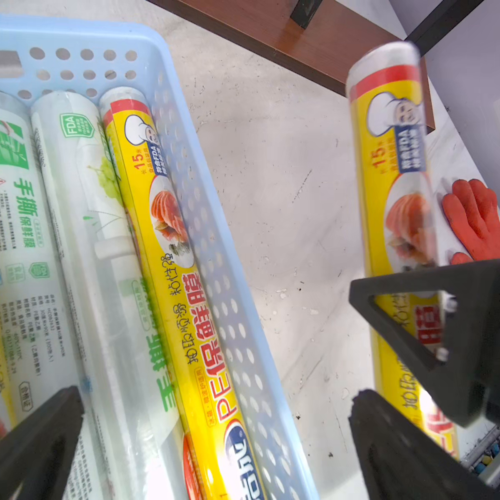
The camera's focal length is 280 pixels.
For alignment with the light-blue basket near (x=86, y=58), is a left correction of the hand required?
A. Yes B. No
A.
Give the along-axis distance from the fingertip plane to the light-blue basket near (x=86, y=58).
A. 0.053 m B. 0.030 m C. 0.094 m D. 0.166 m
D.
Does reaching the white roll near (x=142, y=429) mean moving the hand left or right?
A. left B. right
A.
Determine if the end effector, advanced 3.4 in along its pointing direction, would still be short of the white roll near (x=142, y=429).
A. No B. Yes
A.
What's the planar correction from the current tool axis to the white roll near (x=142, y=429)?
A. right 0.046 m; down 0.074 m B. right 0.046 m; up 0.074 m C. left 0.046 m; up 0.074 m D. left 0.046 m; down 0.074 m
D.
